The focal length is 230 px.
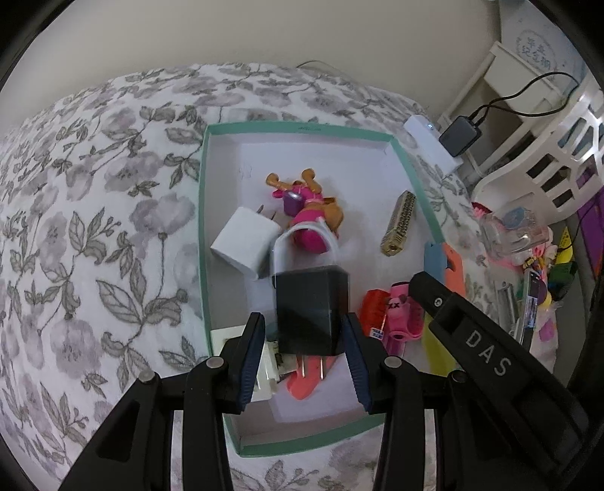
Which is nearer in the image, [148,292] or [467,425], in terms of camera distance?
[467,425]

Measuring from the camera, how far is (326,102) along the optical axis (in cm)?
29.5

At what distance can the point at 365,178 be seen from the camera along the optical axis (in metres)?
0.248

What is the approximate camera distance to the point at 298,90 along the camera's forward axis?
0.969ft

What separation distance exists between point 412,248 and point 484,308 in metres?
0.145

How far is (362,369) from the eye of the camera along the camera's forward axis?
79mm

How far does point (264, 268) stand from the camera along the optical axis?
0.170 meters

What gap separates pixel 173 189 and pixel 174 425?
21.3 centimetres

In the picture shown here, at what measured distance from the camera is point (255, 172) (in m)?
0.219

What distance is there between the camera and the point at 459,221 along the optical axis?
274mm

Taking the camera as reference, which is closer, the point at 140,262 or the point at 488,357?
the point at 488,357

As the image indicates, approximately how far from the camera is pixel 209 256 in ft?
0.594

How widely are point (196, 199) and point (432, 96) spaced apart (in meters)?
0.565

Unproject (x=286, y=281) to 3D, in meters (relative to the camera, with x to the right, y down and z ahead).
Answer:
(-0.008, 0.012, 0.128)

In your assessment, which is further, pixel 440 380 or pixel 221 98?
pixel 221 98

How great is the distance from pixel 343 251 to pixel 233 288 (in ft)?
0.335

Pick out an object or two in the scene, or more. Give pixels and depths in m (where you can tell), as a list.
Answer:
- pink toy dog (308, 215): 0.171 m
- black padlock (310, 310): 0.117 m
- teal-rimmed box (204, 241)
- flowered bedspread (94, 211)
- white plug cube (245, 241): 0.164 m

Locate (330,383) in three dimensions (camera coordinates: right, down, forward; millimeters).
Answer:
(24, 99, 167)
